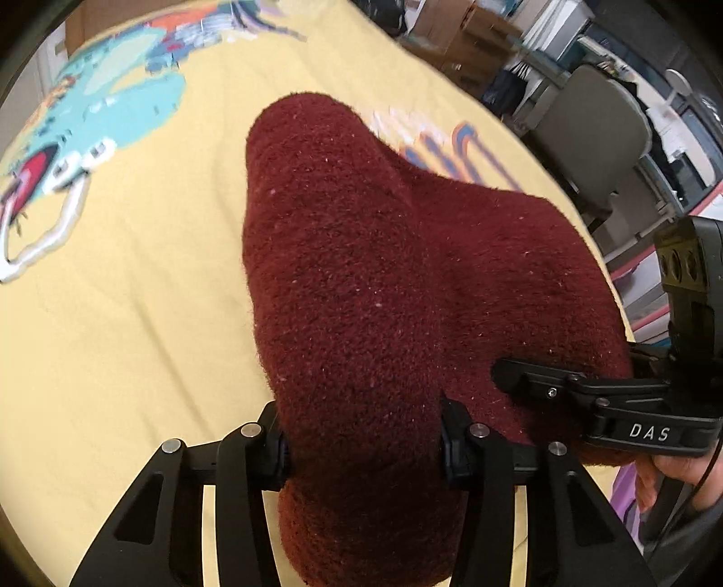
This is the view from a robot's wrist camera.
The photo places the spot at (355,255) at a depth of 8.1 cm.
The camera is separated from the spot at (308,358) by 7.3 cm.
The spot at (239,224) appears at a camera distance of 22.2 cm.
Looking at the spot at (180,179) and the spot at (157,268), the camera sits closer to the spot at (157,268).
